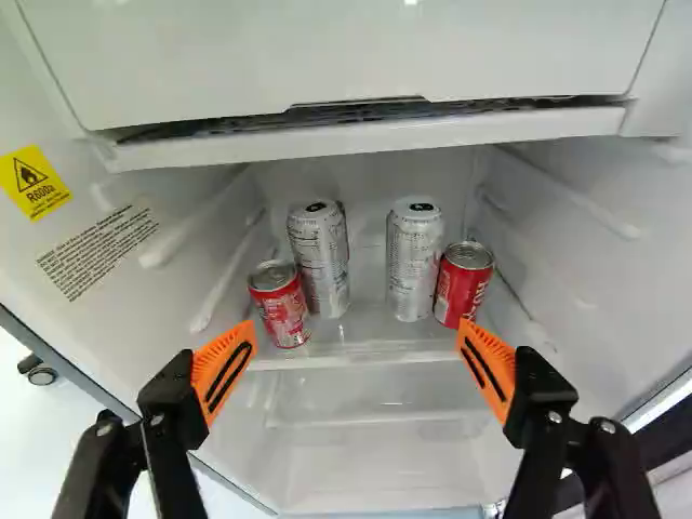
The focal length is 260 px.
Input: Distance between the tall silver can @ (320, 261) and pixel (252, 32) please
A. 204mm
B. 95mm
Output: A
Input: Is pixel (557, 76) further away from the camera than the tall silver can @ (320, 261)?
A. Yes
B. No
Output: B
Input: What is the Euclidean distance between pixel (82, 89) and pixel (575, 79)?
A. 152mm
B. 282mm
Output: B
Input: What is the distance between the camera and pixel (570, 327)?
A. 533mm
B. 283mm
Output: B
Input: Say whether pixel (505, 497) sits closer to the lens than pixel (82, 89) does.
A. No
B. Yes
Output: A
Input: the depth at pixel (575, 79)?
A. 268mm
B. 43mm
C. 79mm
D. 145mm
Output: D
